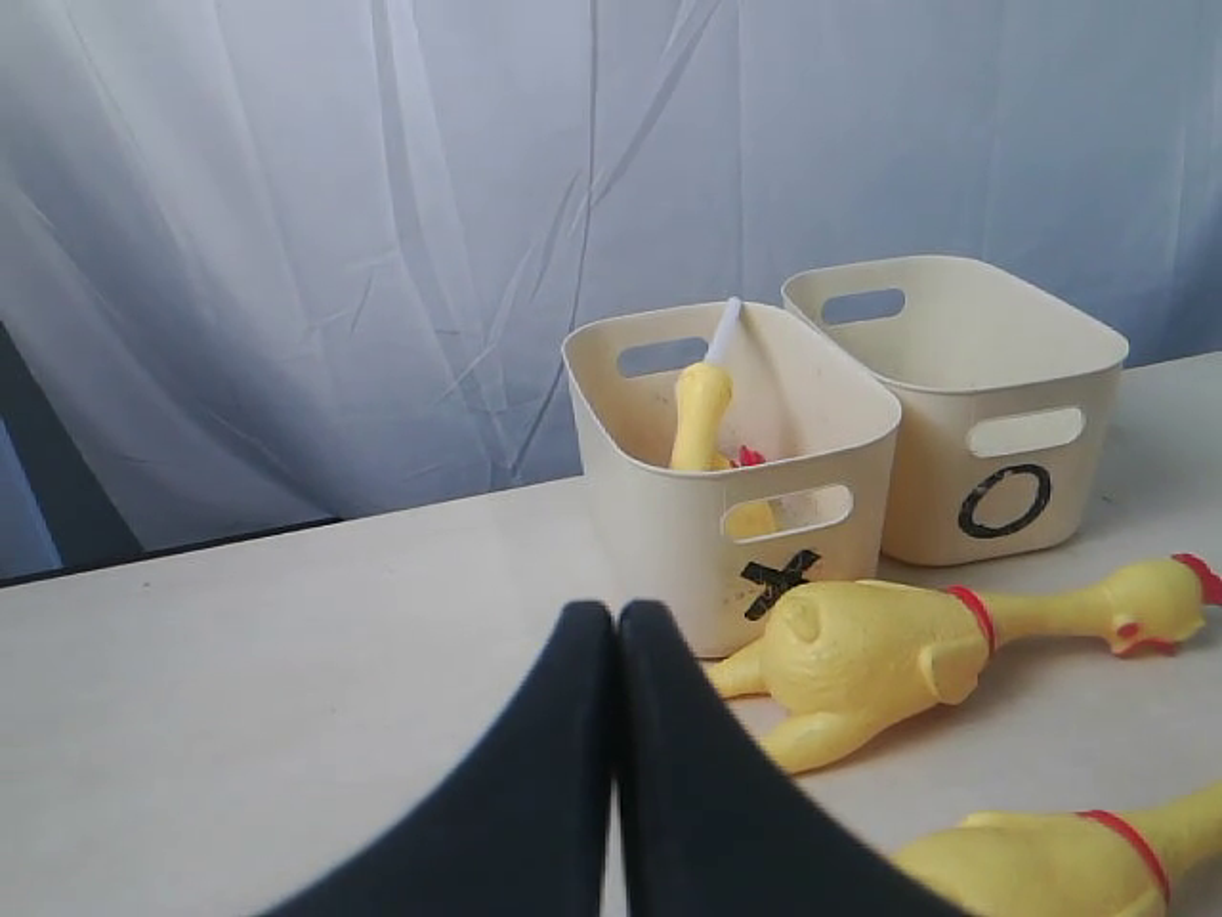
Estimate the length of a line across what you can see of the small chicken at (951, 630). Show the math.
True span: about 26.9 cm
Endpoints: (760, 693), (1183, 554)
Span in pixels = sqrt((1183 - 760)^2 + (693 - 554)^2) = 445 px
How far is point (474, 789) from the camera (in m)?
0.07
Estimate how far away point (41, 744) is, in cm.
56.1
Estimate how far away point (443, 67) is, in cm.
74.7
